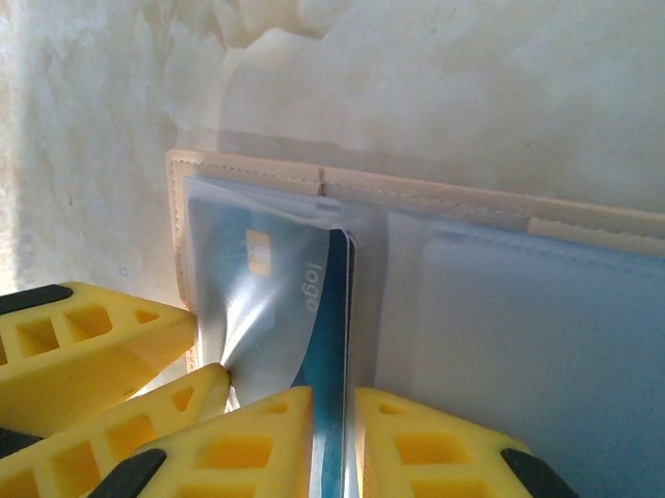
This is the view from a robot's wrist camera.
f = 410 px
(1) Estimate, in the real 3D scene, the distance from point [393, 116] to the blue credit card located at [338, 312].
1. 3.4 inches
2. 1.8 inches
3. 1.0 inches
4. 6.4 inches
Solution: 2. 1.8 inches
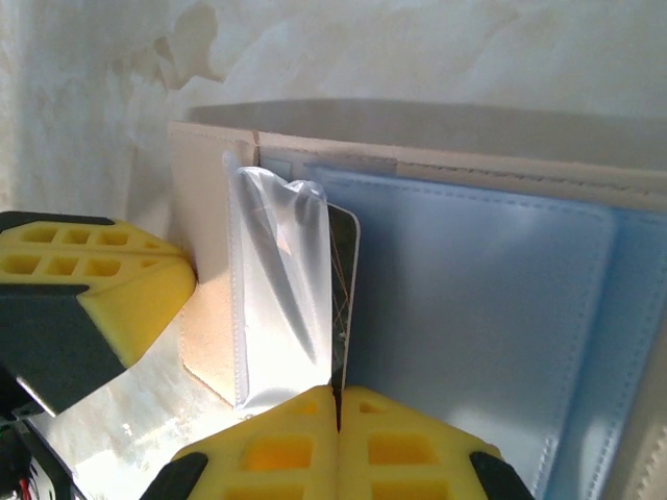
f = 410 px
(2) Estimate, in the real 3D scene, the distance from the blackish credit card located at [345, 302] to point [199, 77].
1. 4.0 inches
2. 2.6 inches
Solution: 1. 4.0 inches
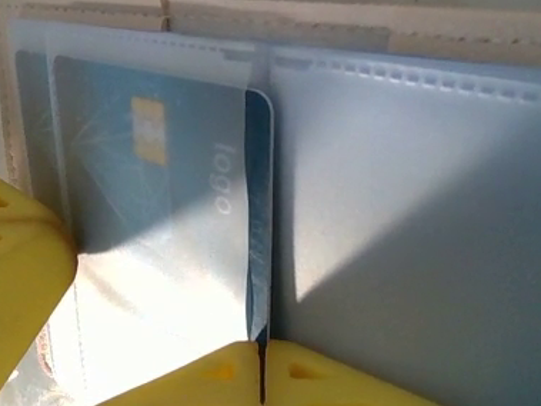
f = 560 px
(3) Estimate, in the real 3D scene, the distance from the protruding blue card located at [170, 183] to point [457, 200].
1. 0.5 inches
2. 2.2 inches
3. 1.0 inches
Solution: 2. 2.2 inches
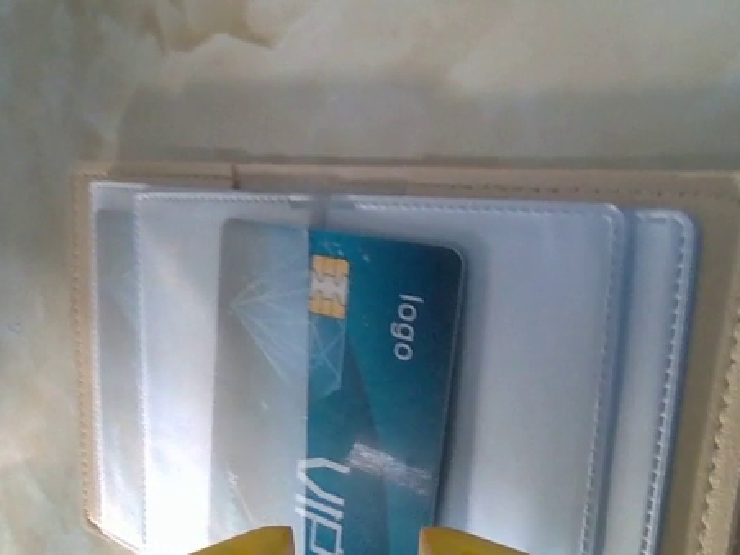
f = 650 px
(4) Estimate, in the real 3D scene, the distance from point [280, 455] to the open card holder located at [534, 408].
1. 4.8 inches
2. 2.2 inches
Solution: 2. 2.2 inches
